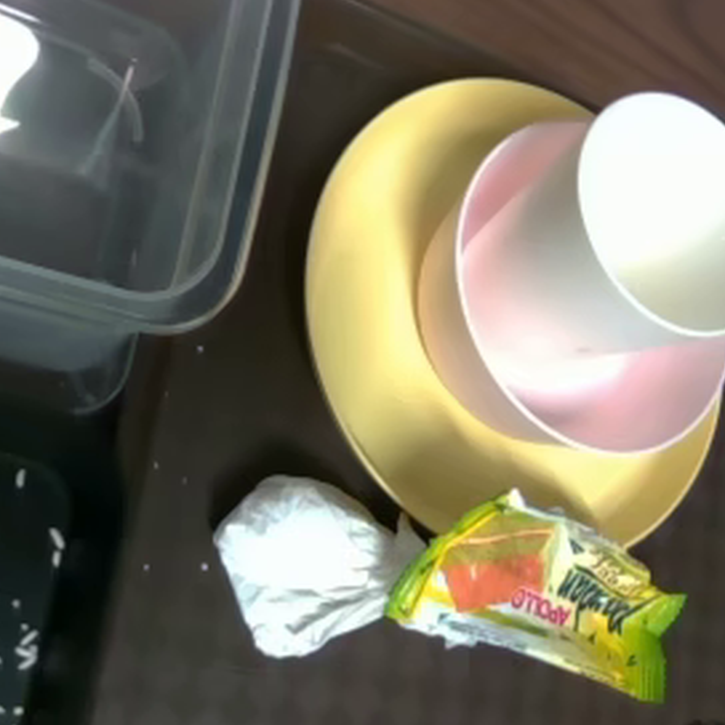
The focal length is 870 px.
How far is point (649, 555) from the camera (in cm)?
35.0
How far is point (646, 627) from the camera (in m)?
0.316
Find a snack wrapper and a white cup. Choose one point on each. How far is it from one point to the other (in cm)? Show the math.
Snack wrapper: pixel (526, 585), depth ≈ 29.0 cm
White cup: pixel (673, 273), depth ≈ 27.0 cm
Difference in the image plane ≈ 10.8 cm
Depth difference = 29.0 − 27.0 = 2.0 cm
Straight-line distance = √(difference in the image plane² + depth difference²) = √(10.8² + 2.0²) = 11.0 cm
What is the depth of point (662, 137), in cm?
26.3
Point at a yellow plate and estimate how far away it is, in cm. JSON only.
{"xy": [443, 462], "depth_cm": 31.6}
